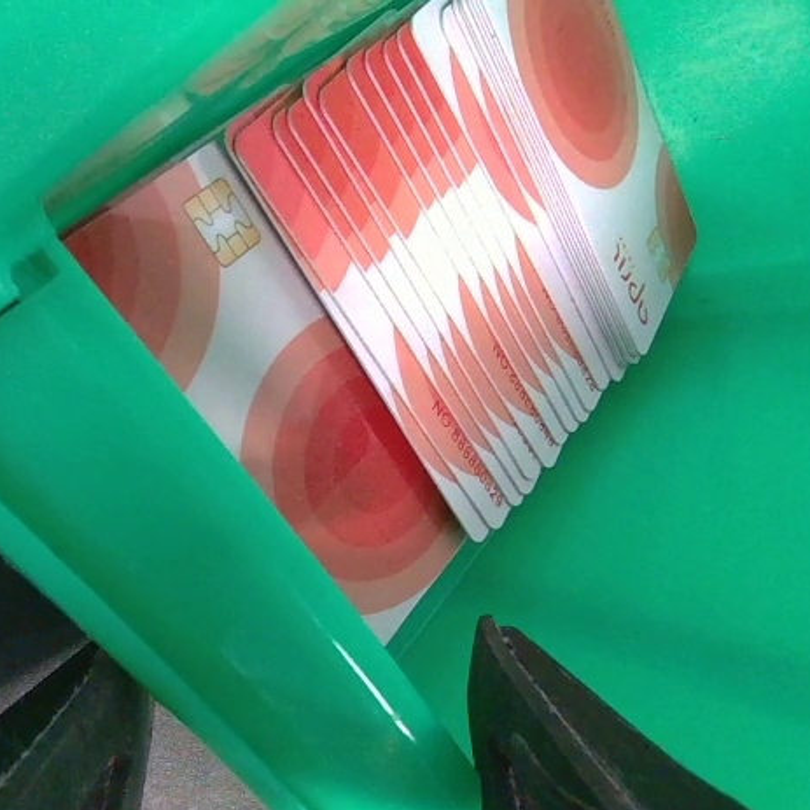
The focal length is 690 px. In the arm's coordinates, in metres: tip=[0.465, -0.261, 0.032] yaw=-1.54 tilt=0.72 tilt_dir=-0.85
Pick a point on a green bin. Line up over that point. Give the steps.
Green bin: pixel (683, 560)
Going straight down, the gripper lands at: (310, 662)
Gap right in the image ≈ 0.073 m
Gap up in the image ≈ 0.008 m
Image right, in the arm's axes = (cos(yaw), sin(yaw)) = (cos(-1.54), sin(-1.54)) = (0.031, -1.000)
Image up, in the arm's axes = (-sin(yaw), cos(yaw)) = (1.000, 0.031)
Move = gap right × image right + gap up × image up = 0.073 × (0.031, -1.000) + 0.008 × (1.000, 0.031) = (0.010, -0.073) m
New position = tip + move = (0.465, -0.261) + (0.010, -0.073) = (0.475, -0.334) m
Distance to move = √(0.010² + (-0.073)²) = 0.074 m
Lined up before the move (within 0.02 m)? 0.074 ≥ 0.02, so no
